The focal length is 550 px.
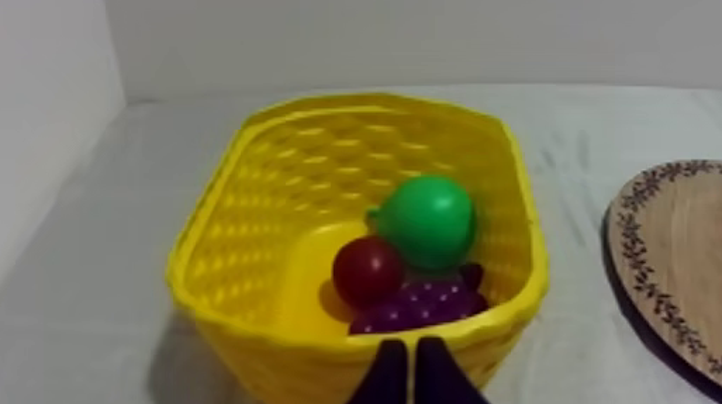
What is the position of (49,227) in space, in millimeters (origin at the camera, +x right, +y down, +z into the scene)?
(-313, 23, 483)

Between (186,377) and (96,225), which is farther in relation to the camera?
(96,225)

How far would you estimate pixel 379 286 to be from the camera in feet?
1.141

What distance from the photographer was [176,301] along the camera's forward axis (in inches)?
9.56

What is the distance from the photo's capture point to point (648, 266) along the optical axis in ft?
1.200

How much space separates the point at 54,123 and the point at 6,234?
0.473ft

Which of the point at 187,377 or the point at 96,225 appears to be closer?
the point at 187,377

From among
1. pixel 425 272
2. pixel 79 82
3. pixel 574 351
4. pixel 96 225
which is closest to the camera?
pixel 574 351

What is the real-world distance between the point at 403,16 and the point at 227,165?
1.227 ft

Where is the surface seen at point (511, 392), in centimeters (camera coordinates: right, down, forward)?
(9.1, 11.6, 31.0)

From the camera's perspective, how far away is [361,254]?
35.5 centimetres

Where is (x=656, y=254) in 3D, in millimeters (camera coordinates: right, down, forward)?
(228, 39, 376)

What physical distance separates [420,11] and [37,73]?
1.447 feet

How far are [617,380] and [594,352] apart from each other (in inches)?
1.05

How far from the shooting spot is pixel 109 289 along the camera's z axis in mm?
409

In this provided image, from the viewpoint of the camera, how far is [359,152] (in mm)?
414

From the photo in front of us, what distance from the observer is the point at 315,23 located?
637 millimetres

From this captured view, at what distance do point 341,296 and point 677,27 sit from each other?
0.577m

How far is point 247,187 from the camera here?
0.363 meters

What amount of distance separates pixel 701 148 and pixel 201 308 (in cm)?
52.4

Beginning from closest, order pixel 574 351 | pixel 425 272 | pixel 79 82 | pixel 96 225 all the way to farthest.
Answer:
1. pixel 574 351
2. pixel 425 272
3. pixel 96 225
4. pixel 79 82

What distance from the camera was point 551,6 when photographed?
610mm

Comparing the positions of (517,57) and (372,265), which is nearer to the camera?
(372,265)
